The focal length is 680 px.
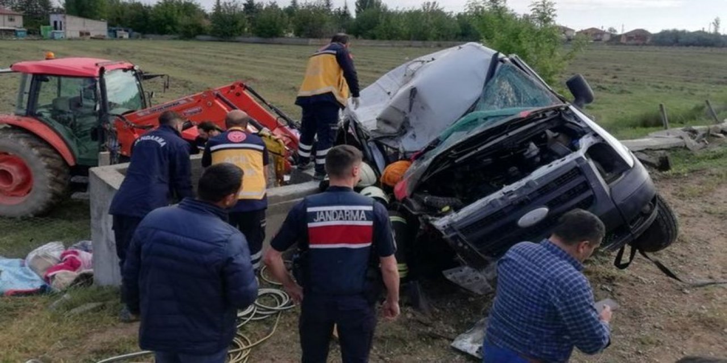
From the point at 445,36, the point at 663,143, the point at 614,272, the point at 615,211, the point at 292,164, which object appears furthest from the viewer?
the point at 445,36

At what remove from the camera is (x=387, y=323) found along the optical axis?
17.4 feet

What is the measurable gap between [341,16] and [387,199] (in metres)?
74.8

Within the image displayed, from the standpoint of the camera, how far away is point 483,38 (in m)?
15.1

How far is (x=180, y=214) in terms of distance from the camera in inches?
125

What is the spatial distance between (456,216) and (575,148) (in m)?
1.30

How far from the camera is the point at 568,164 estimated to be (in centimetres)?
500

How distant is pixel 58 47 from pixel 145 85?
957 inches

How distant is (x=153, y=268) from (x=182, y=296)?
0.19 metres

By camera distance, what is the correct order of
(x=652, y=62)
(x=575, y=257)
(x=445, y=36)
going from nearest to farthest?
1. (x=575, y=257)
2. (x=652, y=62)
3. (x=445, y=36)

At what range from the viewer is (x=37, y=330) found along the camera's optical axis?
5109 millimetres

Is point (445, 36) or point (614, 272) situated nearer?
point (614, 272)

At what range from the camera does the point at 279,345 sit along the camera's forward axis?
4.97m

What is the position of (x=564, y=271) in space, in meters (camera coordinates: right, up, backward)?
(0.92, -0.41, -3.12)

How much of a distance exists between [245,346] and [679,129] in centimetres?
1238

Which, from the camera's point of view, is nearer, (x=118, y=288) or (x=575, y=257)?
(x=575, y=257)

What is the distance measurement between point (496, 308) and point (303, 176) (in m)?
4.36

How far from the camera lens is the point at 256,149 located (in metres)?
5.55

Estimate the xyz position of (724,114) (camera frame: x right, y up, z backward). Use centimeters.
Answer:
(973, 180, -1844)

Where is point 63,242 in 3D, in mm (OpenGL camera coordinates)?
(-3316, -674, -7555)

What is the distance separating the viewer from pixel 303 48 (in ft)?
171

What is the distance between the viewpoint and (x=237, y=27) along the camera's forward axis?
212ft

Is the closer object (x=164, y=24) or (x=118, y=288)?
(x=118, y=288)
